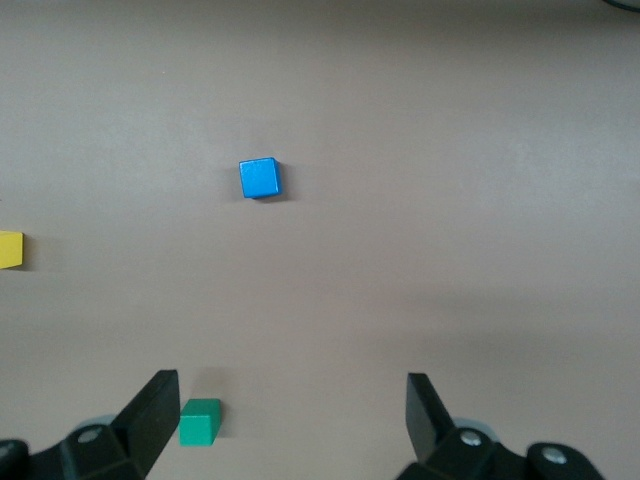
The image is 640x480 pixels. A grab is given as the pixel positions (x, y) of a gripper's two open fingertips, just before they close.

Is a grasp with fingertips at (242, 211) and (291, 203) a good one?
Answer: No

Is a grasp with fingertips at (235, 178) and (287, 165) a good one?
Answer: Yes

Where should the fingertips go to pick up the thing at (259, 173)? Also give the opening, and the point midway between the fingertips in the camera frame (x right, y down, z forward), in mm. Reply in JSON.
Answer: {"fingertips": [[238, 182], [287, 175]], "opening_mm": 73, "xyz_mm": [-86, -90, 560]}

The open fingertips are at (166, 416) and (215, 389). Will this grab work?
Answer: No

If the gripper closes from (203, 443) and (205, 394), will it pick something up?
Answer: Yes

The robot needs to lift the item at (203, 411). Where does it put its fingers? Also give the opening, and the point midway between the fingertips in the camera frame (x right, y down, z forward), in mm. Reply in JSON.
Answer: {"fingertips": [[181, 419], [224, 419]], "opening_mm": 68, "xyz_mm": [-185, 275, 593]}

